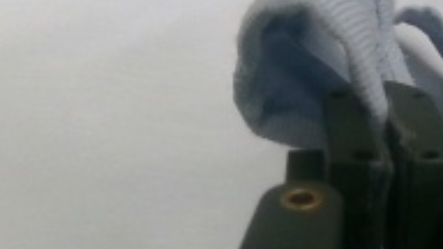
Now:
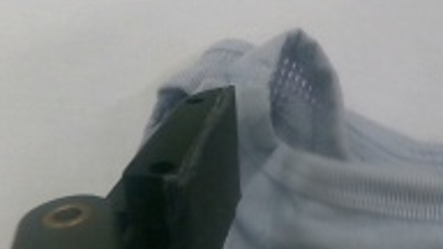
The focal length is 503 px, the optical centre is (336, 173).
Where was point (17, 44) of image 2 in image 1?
[169, 9]
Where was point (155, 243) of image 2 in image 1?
on the gripper
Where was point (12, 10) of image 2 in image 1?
out of view
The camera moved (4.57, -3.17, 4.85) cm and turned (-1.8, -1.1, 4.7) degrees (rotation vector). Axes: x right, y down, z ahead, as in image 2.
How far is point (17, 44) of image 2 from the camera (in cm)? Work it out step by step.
In image 1: (169, 9)
Lens distortion: small
With the camera's turn undone = (169, 9) rotated by (1.8, 1.1, -4.7) degrees = (164, 6)
Disparity in x = 164 - 17 = 147 px
Pixels from centre = 164 - 336 = -172 px
Depth = (focal length * move right - pixels from centre * move ahead) / disparity = (503 * 4.57 - (-172) * 4.85) / 147 = (2298.71 - (-834.2)) / 147 = 3132.91 / 147 = 21.3 cm
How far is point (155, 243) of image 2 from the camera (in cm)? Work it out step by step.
In image 1: it moves with the camera, so can't triangulate
Estimated depth: about 7.9 cm
